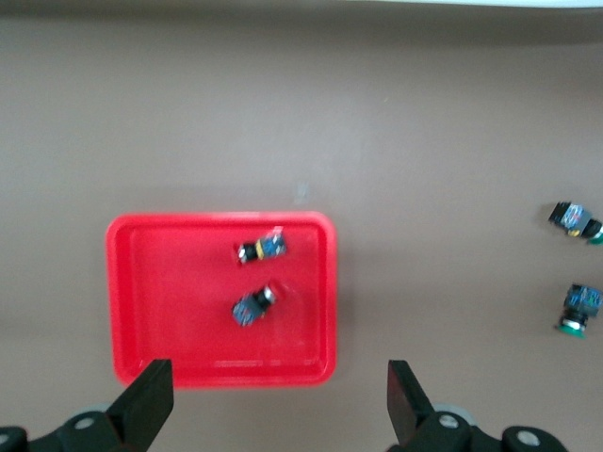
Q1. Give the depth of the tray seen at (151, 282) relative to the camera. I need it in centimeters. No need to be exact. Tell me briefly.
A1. 56 cm or so.

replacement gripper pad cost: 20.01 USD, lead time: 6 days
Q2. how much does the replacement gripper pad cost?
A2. 20.01 USD

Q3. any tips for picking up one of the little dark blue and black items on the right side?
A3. Close the jaws gently around its middle and lift straight up so it doesn't roll or slip.

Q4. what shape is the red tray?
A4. It's a rectangle with rounded corners.

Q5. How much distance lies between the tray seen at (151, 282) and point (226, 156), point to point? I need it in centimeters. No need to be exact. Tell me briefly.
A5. approx 23 cm

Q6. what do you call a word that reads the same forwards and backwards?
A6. a palindrome

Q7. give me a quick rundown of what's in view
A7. A red tray sits on a plain grey-beige surface with two small dark items in it. Two more similar small items lie on the surface off to the right. Black gripper fingers show at the bottom edge.

